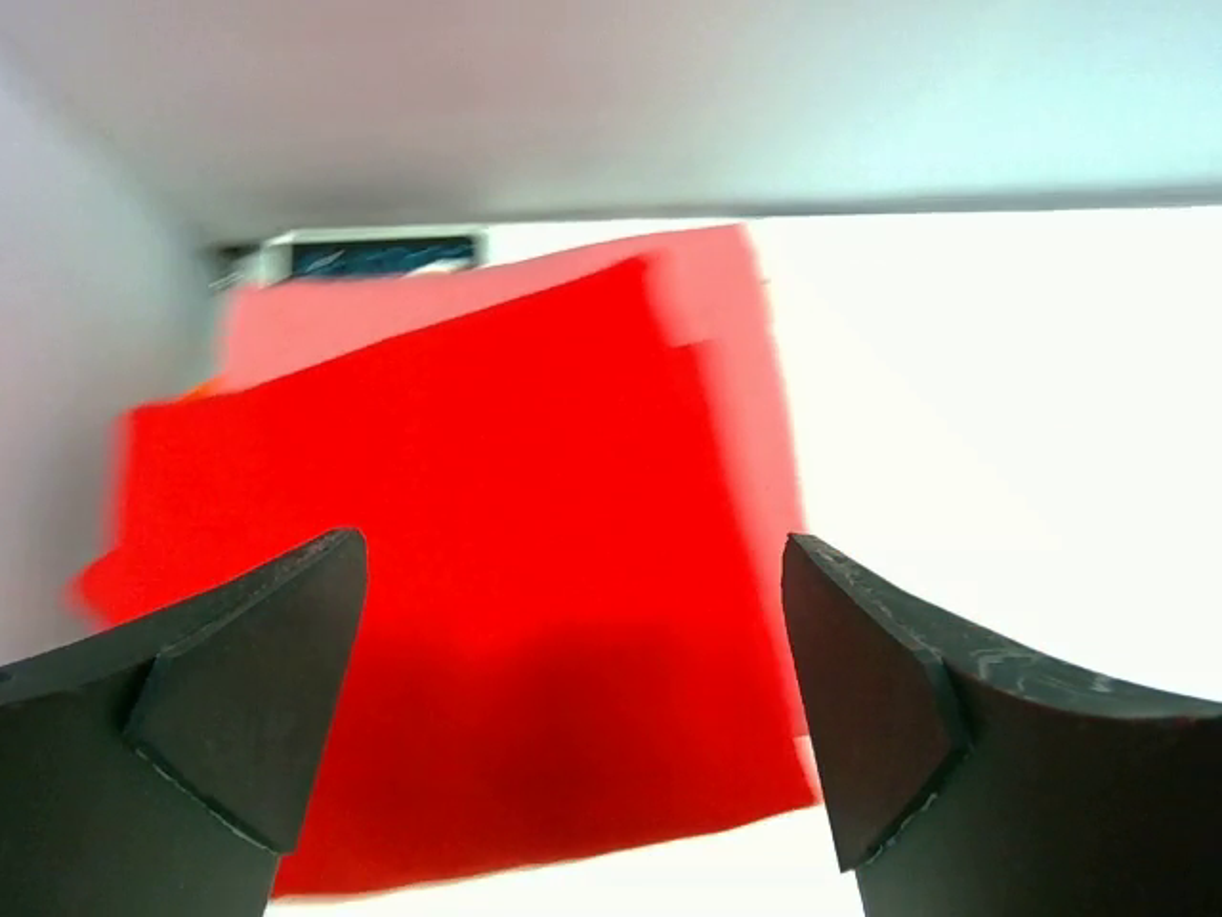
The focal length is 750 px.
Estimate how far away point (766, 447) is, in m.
0.39
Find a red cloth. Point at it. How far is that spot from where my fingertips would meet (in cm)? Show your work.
Where the fingertips would meet: pixel (569, 550), depth ~ 14.9 cm
Red cloth: pixel (566, 686), depth ~ 27.5 cm
Ahead = object depth - fingertip depth = 27.5 - 14.9 = 12.6 cm
Right of the fingertips ~ -0.6 cm
Down from the fingertips ~ 6.4 cm
Total distance = sqrt(ahead**2 + right**2 + down**2) = sqrt(12.6**2 + (-0.6)**2 + 6.4**2) = 14.1 cm
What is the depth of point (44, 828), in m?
0.07
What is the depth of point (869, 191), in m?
0.40
